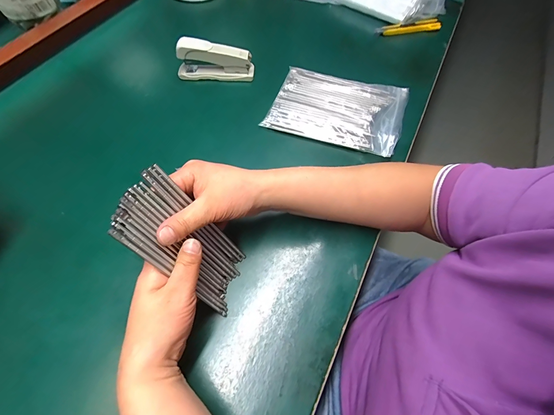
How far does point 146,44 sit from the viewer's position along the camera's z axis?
0.62m

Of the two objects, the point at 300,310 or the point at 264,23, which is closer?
the point at 300,310

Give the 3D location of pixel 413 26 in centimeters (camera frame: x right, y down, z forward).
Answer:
(24.4, -32.2, 49.1)

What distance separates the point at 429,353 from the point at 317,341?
3.93 inches

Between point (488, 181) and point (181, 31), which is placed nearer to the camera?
point (488, 181)

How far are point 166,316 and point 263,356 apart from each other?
0.368ft

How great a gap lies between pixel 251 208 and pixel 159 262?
3.68 inches

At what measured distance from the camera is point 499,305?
0.21m

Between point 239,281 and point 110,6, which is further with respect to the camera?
point 110,6

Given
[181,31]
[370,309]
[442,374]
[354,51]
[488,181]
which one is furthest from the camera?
[181,31]

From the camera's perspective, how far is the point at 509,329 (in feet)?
0.66

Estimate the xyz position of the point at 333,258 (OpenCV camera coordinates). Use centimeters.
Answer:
(6.6, 5.9, 31.8)

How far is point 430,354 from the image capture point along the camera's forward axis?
0.749 feet

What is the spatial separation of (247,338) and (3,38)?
0.86 m

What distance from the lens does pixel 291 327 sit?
11.15 inches

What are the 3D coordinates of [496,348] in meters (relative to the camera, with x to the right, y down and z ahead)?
(0.160, 0.103, 0.201)

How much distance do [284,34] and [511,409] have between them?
0.76 meters

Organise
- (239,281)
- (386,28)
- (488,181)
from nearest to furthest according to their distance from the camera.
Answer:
(488,181) → (239,281) → (386,28)

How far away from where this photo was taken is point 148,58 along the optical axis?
63.1 cm

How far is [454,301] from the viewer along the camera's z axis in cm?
23.7

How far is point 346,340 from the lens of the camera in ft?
1.30

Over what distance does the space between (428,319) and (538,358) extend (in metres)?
0.07

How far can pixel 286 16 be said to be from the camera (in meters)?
0.64
